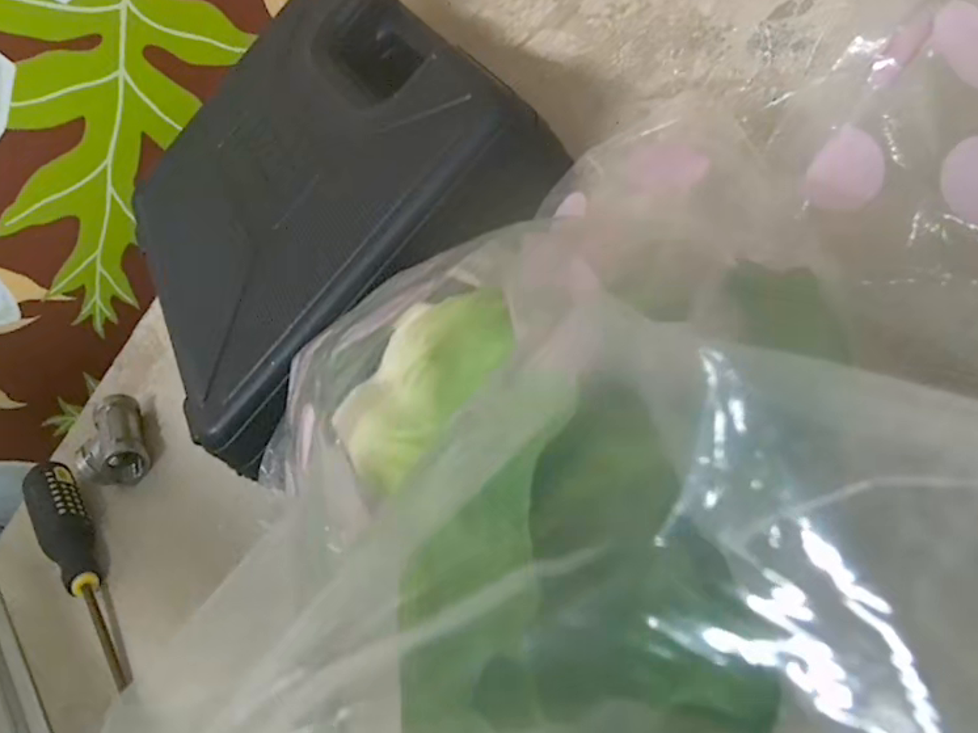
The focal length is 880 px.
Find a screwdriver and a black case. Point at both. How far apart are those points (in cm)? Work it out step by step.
Screwdriver: pixel (57, 509), depth: about 48.7 cm
Black case: pixel (363, 148), depth: about 38.1 cm
Offset in the image plane: about 24.8 cm
Depth offset = 48.7 - 38.1 = 10.6 cm
Straight-line distance = sqrt(offset in the image plane^2 + depth offset^2) = sqrt(24.8^2 + 10.6^2) = 27.0 cm
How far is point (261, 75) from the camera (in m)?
0.477
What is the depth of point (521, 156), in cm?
34.9
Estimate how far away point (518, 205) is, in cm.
35.7
